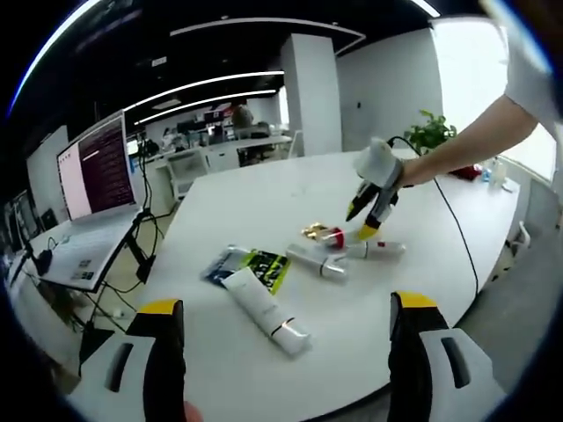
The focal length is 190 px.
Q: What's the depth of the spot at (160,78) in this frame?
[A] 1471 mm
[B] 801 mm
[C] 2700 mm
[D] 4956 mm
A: C
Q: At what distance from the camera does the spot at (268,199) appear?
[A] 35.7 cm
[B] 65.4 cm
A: B
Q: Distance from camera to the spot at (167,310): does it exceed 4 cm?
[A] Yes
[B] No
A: A
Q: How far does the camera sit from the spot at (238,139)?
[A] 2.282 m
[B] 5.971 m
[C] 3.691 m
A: C
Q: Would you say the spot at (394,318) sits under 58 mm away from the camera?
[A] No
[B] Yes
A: A
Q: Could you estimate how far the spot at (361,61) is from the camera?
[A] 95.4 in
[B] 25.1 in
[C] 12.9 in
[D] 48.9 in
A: A
